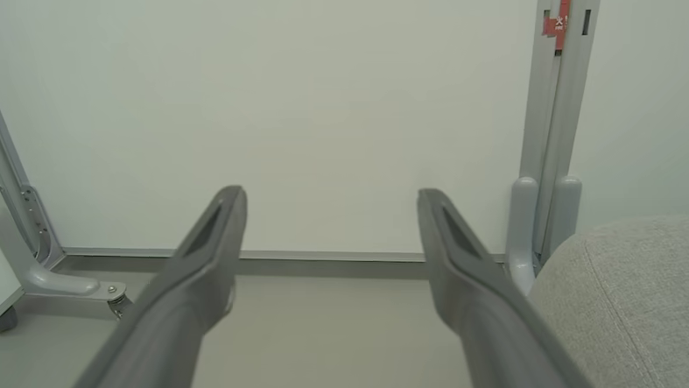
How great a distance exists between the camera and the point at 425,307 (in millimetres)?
800

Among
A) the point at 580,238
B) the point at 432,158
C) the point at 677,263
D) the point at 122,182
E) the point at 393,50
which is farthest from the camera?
the point at 122,182

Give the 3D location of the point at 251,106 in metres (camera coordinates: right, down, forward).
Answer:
(-0.156, -0.148, 0.713)

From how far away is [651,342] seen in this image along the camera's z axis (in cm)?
31.3

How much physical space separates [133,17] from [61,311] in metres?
0.607

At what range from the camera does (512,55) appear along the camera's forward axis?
638mm

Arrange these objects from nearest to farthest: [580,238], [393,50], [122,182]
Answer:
[580,238] < [393,50] < [122,182]

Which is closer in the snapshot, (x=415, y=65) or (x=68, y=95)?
(x=415, y=65)

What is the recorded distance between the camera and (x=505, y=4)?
606 mm

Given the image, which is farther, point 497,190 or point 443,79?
point 497,190

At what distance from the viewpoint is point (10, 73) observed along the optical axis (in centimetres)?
72.2

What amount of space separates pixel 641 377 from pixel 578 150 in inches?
18.54

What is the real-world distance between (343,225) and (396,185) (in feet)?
0.422

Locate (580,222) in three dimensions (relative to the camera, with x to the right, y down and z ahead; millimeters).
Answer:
(400, 48, 754)

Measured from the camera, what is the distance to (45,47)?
0.693 m

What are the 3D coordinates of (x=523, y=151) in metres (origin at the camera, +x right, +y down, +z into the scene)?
(0.288, -0.068, 0.708)

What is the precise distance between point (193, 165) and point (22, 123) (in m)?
0.351

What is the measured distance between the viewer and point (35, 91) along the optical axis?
0.736 meters

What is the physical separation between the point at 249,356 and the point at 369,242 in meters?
0.290

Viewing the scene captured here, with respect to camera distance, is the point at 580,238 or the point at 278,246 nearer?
the point at 580,238

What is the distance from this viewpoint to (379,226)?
0.803 m

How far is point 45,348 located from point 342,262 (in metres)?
0.590

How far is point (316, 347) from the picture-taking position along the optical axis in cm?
74.4
